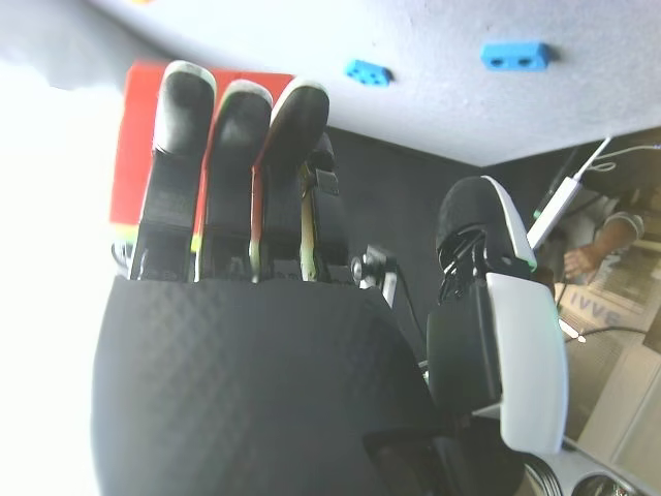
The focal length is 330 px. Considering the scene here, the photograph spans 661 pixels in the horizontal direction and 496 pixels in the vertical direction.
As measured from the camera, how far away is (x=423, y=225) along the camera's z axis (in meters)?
0.854

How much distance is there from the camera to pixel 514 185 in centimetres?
79.9

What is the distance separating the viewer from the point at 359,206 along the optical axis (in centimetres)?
82.2

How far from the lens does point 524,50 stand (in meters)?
0.244

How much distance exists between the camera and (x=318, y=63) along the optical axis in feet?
1.346
